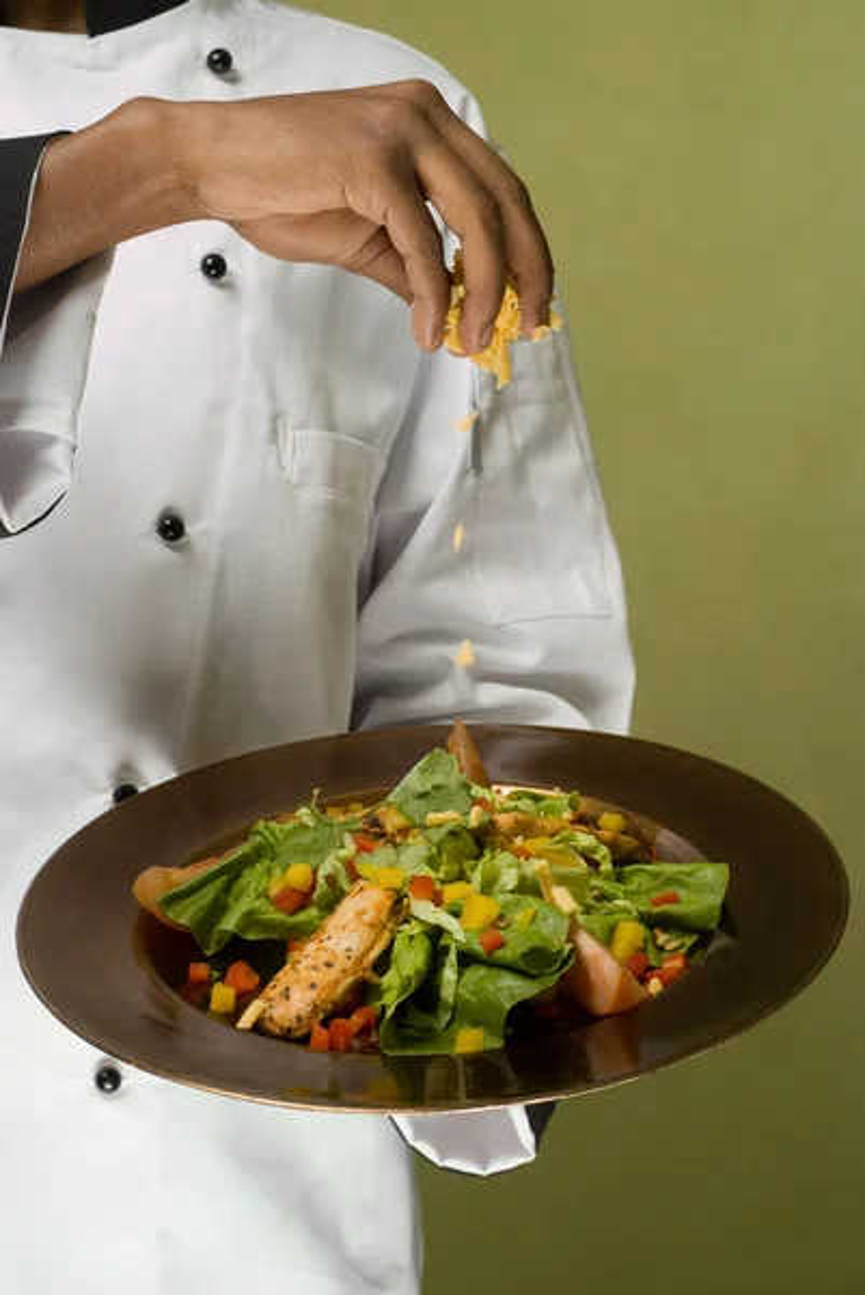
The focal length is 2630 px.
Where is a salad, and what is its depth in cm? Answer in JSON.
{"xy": [436, 914], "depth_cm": 98.7}
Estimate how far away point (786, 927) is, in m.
0.965
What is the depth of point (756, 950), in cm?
95.2
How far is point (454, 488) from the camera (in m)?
1.234
